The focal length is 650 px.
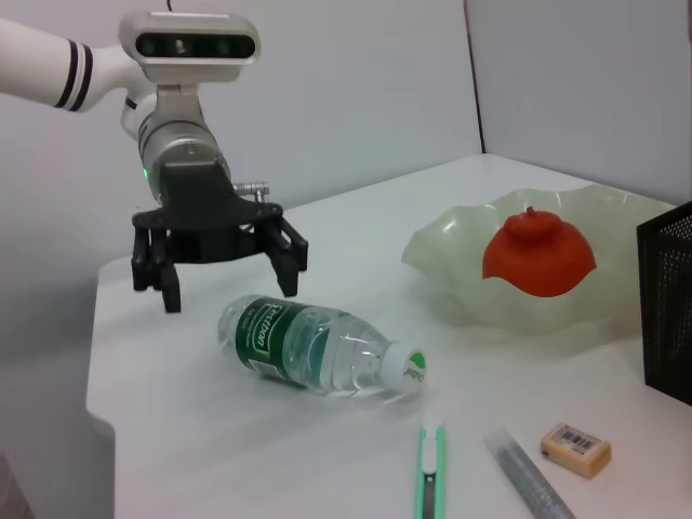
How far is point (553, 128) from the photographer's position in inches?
33.61

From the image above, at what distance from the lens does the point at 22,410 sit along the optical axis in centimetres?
93.1

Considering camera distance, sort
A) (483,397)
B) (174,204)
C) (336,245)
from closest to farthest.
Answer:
(174,204)
(483,397)
(336,245)

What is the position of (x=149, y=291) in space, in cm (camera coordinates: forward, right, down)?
(76.1, -23.6, 3.6)

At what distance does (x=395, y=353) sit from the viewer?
0.44 m

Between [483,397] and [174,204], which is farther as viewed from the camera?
[483,397]

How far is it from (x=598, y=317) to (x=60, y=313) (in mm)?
713

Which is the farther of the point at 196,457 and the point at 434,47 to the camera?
the point at 434,47

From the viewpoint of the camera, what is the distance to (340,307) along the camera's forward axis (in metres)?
0.62

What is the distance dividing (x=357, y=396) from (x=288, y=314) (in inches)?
3.15

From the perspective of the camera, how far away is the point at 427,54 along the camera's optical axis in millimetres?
962

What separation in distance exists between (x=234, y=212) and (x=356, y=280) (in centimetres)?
31.4

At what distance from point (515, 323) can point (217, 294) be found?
0.34 metres

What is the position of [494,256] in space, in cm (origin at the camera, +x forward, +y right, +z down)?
(54.3, 11.7, -0.3)

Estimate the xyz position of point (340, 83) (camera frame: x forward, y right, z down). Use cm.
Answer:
(94.4, -1.9, -25.5)

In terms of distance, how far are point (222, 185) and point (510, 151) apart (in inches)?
25.91

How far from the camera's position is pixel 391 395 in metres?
0.47

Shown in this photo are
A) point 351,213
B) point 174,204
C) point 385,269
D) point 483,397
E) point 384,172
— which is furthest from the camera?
point 384,172

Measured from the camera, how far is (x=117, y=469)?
1.485ft

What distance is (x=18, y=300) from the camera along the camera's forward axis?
0.88 meters

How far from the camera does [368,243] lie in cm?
76.6

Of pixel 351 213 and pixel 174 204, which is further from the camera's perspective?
pixel 351 213

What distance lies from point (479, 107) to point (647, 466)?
2.426ft
